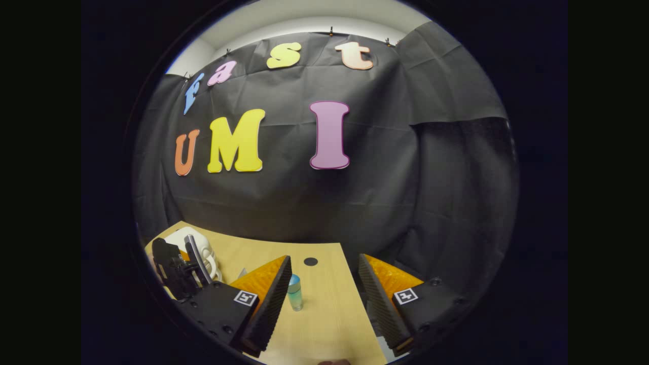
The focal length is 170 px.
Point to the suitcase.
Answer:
[180,238]

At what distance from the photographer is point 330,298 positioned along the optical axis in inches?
14.42

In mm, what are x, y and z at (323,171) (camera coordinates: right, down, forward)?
(-19, -67, 682)

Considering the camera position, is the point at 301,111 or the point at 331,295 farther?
the point at 301,111

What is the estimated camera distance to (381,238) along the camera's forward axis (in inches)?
30.54

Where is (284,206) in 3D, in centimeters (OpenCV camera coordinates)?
(-19.3, 10.8, 69.3)

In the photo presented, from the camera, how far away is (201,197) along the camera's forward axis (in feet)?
2.240

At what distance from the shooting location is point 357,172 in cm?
70.3

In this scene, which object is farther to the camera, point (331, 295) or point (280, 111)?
point (280, 111)

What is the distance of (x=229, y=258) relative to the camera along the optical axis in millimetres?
510

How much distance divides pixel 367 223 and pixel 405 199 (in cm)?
25.3

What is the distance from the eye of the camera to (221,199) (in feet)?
2.187

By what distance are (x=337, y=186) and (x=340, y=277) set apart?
1.393 ft

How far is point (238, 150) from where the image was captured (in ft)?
2.123

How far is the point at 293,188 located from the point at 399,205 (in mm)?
534

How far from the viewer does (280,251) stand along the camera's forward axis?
62.8cm

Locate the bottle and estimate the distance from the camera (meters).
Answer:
[294,293], 0.279 meters

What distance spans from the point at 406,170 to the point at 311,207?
507 mm
